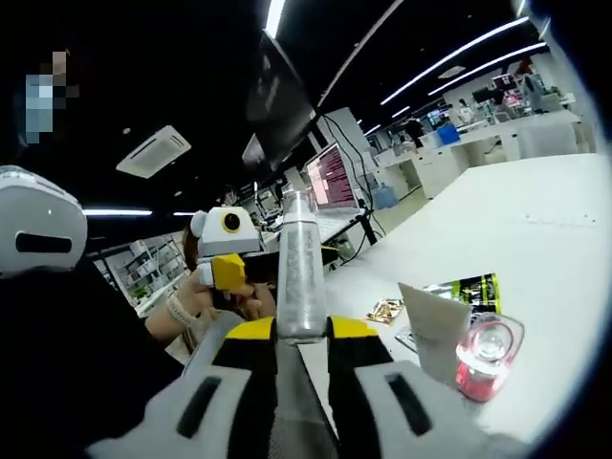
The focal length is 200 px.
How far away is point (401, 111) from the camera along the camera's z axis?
4601 mm

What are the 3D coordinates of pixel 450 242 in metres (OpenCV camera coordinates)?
(0.373, 0.034, 0.411)

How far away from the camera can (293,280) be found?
11.7 centimetres

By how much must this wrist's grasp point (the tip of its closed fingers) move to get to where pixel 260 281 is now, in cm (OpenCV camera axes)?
(-6.5, 1.0, 11.1)

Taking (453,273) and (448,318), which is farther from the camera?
(453,273)

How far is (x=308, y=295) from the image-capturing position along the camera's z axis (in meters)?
0.111

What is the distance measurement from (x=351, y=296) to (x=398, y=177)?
3.563 m

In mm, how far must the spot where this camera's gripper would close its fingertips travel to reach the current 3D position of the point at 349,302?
348

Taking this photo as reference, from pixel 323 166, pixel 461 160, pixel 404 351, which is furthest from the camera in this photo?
pixel 461 160

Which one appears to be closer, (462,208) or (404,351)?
(404,351)

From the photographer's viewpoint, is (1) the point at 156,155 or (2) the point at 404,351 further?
(1) the point at 156,155

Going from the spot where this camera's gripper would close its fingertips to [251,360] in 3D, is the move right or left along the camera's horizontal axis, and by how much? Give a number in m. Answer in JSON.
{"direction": "left", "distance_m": 0.033}

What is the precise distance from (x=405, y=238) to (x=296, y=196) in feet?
1.738

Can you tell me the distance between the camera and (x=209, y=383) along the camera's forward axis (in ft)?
0.157

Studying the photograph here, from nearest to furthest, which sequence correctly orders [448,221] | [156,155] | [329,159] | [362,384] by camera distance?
1. [362,384]
2. [448,221]
3. [329,159]
4. [156,155]

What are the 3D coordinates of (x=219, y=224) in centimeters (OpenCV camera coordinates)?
(-10.5, -0.6, 23.6)

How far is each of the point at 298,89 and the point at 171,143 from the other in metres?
2.591

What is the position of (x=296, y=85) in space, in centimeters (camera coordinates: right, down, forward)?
(-1.8, -36.6, 42.0)

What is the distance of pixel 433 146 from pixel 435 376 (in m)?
2.990

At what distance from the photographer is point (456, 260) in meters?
0.341

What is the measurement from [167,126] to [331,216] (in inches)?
89.93

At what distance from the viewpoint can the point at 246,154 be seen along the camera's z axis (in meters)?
1.692

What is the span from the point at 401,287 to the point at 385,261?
43.3 cm

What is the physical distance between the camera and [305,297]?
11.0 centimetres

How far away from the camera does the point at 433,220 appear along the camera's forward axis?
570 millimetres

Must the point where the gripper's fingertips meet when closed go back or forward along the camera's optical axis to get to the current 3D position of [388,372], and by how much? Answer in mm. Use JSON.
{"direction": "back", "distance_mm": 75}

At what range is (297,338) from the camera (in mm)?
96
